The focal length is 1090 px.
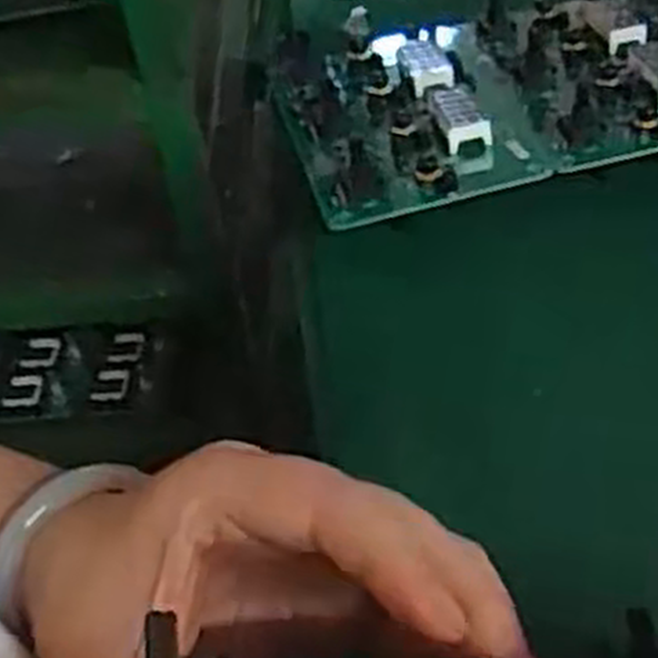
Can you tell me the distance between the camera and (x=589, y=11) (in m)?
0.567

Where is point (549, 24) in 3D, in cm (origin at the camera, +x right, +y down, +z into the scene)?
(11.7, -16.0, 57.7)

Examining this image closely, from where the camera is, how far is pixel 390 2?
631 mm

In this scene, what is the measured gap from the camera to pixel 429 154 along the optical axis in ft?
1.606

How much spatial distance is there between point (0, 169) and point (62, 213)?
10.2 centimetres

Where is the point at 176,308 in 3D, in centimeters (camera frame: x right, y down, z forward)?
(-8.9, -1.1, 66.9)

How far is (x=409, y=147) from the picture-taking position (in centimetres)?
49.4

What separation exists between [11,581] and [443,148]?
10.86 inches

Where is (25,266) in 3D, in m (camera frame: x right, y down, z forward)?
(-0.183, -0.037, 0.704)

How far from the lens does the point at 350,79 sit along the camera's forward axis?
553 mm

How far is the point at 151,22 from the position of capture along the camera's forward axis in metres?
0.553

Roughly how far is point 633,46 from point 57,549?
0.381m

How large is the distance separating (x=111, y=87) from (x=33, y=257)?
0.523 ft

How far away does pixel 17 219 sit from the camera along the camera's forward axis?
0.726m

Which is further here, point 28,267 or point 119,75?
point 28,267

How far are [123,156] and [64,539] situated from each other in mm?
526

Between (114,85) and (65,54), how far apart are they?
0.031m

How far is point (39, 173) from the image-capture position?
2.591 ft

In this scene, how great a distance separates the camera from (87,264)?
0.696 meters
